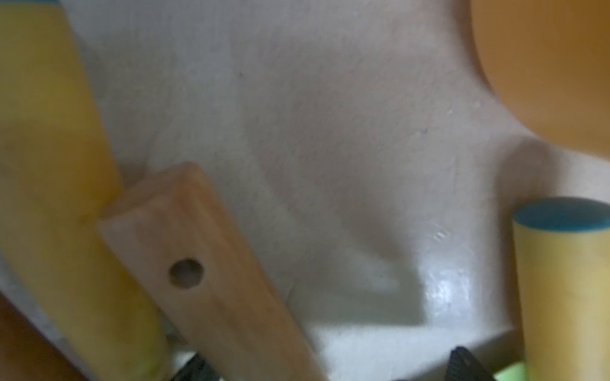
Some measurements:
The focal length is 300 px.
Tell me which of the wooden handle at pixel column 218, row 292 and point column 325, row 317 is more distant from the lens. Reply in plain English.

Of the wooden handle at pixel column 218, row 292 and point column 325, row 317, the one sitting further away is point column 325, row 317.

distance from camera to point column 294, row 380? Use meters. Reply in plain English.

The depth of point column 294, row 380 is 0.080m.

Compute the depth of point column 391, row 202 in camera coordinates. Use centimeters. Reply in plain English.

Point column 391, row 202 sits 8.9cm from the camera.

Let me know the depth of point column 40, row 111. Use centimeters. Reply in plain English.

The distance between the lens and point column 40, row 111 is 6.5cm.

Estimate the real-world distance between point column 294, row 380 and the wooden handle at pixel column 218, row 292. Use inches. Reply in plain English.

A string stretched from point column 294, row 380 to the wooden handle at pixel column 218, row 292 would measure 1.2in.

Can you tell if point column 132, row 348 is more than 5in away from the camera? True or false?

False

